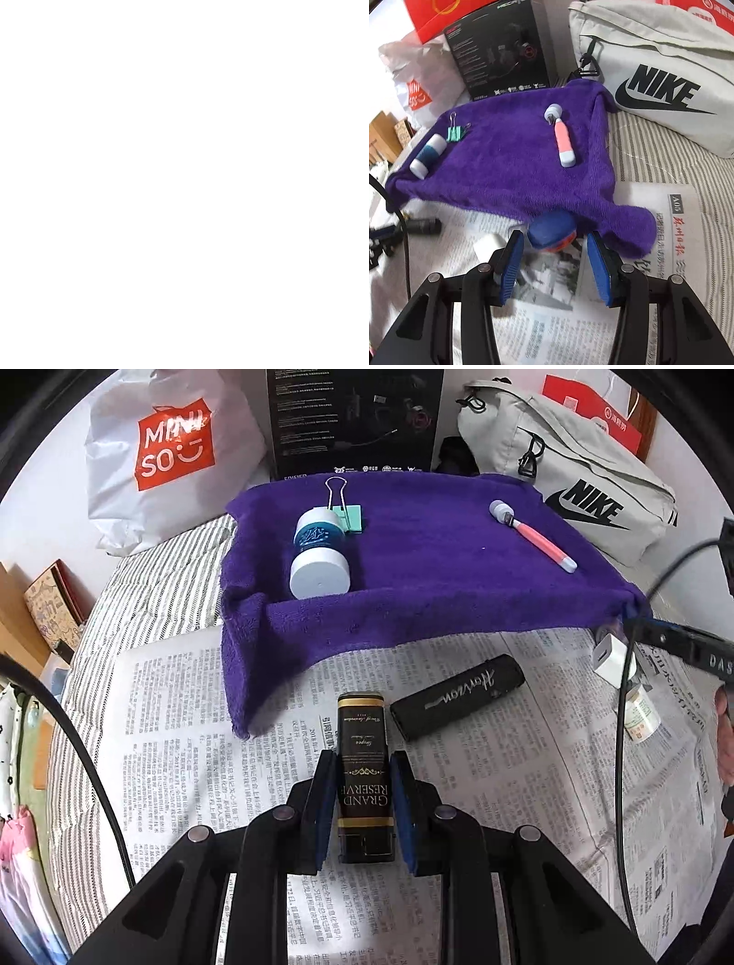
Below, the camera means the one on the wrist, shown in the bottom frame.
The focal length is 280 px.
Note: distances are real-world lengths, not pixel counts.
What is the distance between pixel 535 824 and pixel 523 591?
5.06 inches

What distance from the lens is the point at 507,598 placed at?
0.456 feet

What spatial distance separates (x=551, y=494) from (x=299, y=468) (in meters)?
0.329

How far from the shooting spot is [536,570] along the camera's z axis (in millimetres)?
203

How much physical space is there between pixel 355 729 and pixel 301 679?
4.5cm

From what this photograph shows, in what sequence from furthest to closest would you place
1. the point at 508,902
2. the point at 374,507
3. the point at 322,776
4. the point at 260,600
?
1. the point at 374,507
2. the point at 260,600
3. the point at 322,776
4. the point at 508,902

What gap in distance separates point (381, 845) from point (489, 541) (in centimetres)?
26.2

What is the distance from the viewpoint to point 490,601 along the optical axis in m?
0.140

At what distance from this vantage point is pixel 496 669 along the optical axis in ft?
0.461

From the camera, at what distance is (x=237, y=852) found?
6.7 cm

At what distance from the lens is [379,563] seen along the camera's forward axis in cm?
19.4

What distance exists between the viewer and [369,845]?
10.1 centimetres

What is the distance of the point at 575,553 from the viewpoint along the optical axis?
210 millimetres

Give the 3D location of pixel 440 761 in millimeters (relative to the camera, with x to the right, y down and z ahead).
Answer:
(37, 36, 128)

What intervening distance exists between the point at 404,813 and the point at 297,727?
72mm

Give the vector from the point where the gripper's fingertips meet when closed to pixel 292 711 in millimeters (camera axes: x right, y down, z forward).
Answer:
(-35, -22, 9)

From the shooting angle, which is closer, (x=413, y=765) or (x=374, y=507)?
(x=413, y=765)

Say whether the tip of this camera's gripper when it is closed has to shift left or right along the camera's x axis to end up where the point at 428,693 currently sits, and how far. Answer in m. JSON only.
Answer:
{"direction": "right", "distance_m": 0.033}

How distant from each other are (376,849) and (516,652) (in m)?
0.142

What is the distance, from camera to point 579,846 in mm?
97

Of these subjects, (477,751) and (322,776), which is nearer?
(322,776)

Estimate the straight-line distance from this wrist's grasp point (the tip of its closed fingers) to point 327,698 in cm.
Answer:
3.7

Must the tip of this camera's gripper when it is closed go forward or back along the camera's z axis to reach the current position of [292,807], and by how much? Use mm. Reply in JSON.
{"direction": "back", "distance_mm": 49}

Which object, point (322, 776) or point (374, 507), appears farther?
point (374, 507)

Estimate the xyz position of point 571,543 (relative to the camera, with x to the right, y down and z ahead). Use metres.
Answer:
(0.227, -0.157, 0.212)

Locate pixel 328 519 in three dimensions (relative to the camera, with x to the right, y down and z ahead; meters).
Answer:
(-0.023, -0.116, 0.168)

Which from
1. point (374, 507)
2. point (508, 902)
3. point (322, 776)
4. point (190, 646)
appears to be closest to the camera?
point (508, 902)
